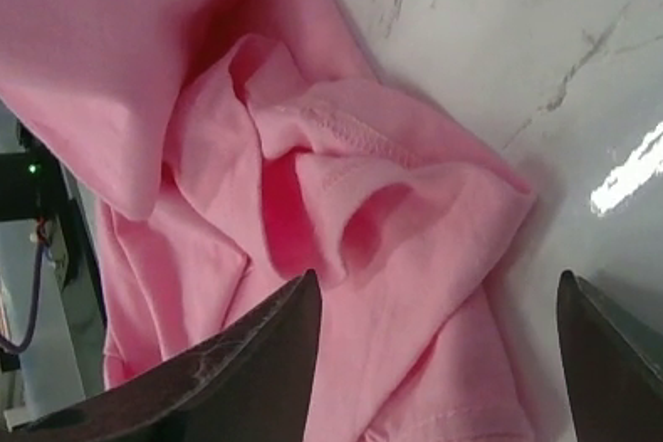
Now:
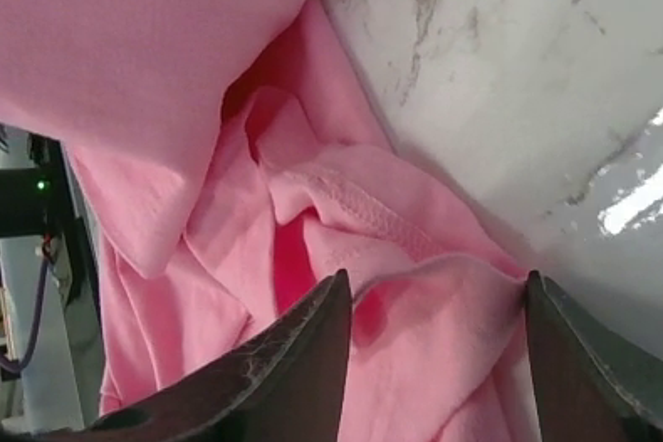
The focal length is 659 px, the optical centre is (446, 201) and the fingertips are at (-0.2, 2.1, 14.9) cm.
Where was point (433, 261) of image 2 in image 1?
[425, 171]
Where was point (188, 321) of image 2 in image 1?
[187, 277]
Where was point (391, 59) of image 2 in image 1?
out of view
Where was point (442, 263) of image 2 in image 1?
[433, 173]
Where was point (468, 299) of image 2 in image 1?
[460, 208]
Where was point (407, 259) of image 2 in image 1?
[399, 171]
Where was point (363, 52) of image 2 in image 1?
out of view
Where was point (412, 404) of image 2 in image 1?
[407, 318]
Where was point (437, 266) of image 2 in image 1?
[428, 177]
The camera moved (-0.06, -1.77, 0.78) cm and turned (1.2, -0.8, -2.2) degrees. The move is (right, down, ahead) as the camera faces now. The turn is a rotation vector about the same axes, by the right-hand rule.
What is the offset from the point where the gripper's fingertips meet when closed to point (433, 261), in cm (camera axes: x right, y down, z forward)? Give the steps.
Same point in image 1: (425, 171)
Lens distortion: small
With the camera's turn undone = (425, 171) rotated by (-1.2, 0.8, 2.2) degrees = (435, 184)
Disparity in y = 184 - 261 = -77 px
Pixels from centre = 184 - 201 = -17 px
Depth = (focal length * move down - pixels from centre * move ahead) / disparity = (659 * (-1.77) - (-17) * 0.78) / (-77) = (-1166.43 - (-13.26)) / (-77) = -1153.17 / (-77) = 15.0 cm
Right of the camera = (x - centre x) * depth / focal length = (433 - 446) * 15.0 / 659 = -0.3 cm
Down from the camera = (y - centre y) * depth / focal length = (261 - 201) * 15.0 / 659 = 1.4 cm
Offset = (right, down, depth) - fingertips = (-0.3, 1.4, 15.0) - (-0.2, 2.1, 14.9) = (-0.1, -0.7, 0.1) cm
Between the fingers? maybe
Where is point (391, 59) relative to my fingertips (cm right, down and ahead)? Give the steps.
Same point in image 1: out of view, so can't triangulate
Estimated depth ≈ 19.3 cm
Right of the camera = (x - centre x) * depth / focal length = (391 - 446) * 19.3 / 659 = -1.6 cm
Down from the camera = (y - centre y) * depth / focal length = (59 - 201) * 19.3 / 659 = -4.2 cm
Offset = (right, down, depth) - fingertips = (-1.6, -4.2, 19.3) - (-0.2, 2.1, 14.9) = (-1.4, -6.3, 4.4) cm
Between the fingers? no
